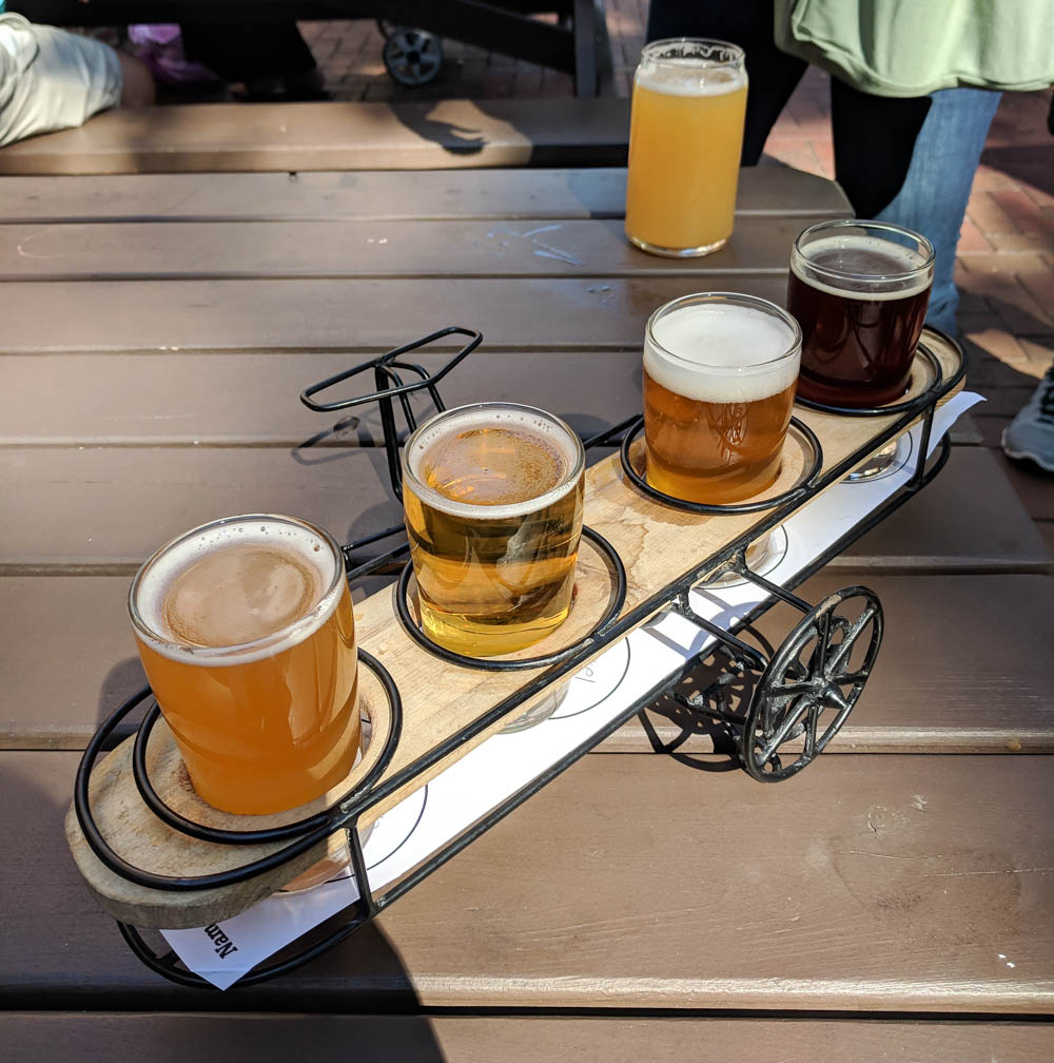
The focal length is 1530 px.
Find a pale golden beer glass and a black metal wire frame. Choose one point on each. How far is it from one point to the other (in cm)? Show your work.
Pale golden beer glass: at (252, 659), depth ≈ 45.6 cm
Black metal wire frame: at (521, 699), depth ≈ 52.5 cm
Offset in the image plane ≈ 8.2 cm
Depth offset = 52.5 - 45.6 = 6.9 cm
Distance = √(offset in the image plane² + depth offset²) = √(8.2² + 6.9²) = 10.7 cm
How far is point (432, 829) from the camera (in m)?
0.549
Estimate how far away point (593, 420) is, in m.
0.734
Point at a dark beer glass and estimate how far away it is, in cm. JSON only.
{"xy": [858, 309], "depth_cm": 62.6}
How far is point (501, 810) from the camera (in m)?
0.551
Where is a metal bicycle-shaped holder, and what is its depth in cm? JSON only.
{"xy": [762, 728], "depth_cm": 56.2}
